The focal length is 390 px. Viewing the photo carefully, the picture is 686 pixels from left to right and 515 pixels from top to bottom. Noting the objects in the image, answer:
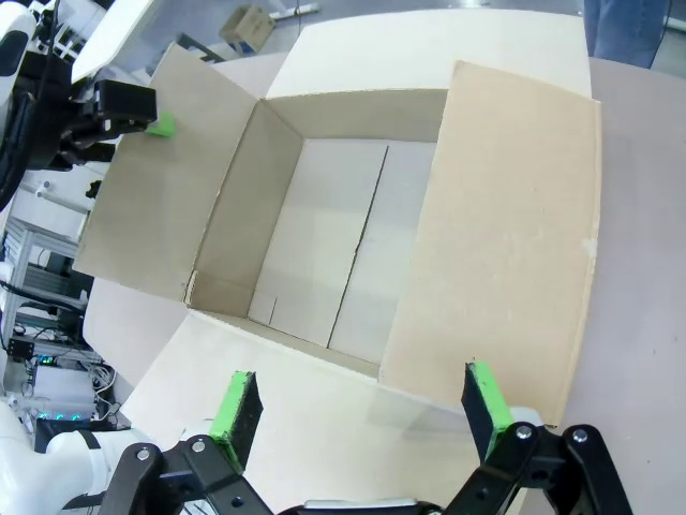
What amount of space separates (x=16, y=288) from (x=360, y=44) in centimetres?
184.8

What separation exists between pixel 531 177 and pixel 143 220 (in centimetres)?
32.9

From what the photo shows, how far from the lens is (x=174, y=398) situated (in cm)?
31.9

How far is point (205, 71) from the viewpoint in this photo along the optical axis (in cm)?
34.4

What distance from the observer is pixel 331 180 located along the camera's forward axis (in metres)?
0.452

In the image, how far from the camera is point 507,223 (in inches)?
9.12

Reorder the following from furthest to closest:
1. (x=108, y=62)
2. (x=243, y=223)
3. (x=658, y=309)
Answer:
1. (x=108, y=62)
2. (x=243, y=223)
3. (x=658, y=309)

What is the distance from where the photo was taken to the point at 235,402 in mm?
114

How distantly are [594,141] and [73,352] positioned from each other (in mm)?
2274

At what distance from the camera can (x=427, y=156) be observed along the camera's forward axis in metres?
0.406

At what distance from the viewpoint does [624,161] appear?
0.310 meters

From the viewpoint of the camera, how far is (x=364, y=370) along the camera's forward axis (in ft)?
0.974

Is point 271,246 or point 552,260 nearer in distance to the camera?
point 552,260

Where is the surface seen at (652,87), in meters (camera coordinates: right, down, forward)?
(0.349, -0.203, 0.304)

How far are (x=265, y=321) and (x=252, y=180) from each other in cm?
16.4

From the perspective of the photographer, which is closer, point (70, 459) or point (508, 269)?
point (508, 269)

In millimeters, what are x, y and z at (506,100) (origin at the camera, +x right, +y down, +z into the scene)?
(117, -120, 246)

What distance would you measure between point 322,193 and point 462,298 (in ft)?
0.879

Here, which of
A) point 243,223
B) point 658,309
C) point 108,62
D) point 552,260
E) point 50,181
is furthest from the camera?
point 50,181

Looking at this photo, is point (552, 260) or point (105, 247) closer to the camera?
point (552, 260)

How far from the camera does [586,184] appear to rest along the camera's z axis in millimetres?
228

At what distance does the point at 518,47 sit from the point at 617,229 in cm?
19.3

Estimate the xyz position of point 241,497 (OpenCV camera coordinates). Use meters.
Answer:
(-0.023, 0.052, 0.075)
